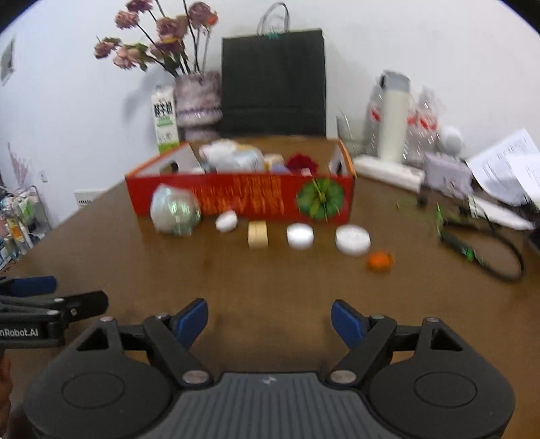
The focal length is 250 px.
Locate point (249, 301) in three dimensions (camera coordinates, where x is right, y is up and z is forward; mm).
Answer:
(-20, -51, 217)

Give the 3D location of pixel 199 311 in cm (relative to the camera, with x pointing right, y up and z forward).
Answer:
(-3.7, -3.6, 12.3)

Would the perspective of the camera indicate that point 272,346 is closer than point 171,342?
No

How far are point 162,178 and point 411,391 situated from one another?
34.2 cm

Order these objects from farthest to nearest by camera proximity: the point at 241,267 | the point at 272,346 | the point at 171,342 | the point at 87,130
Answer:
the point at 87,130
the point at 241,267
the point at 272,346
the point at 171,342

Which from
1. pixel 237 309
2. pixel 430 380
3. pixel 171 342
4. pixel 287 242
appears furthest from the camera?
pixel 287 242

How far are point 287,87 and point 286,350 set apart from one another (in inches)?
20.98

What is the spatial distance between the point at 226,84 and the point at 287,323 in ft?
1.839

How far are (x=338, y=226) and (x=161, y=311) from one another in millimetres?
229

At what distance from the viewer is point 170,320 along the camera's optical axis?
9.7 cm

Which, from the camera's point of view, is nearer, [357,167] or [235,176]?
[235,176]

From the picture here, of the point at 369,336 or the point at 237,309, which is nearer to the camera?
the point at 369,336

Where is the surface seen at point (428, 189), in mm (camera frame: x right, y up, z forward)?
(311, 104, 420)

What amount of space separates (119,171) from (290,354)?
1.021 meters

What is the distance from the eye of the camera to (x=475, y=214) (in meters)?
0.328

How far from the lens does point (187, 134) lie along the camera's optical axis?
610mm

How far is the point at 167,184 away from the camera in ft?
1.026

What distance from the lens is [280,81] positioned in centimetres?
48.5

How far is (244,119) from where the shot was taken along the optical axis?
0.553 metres

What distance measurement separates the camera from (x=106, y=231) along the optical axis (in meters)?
0.333

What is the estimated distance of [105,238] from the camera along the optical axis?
1.033ft

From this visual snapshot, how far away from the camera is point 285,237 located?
297mm
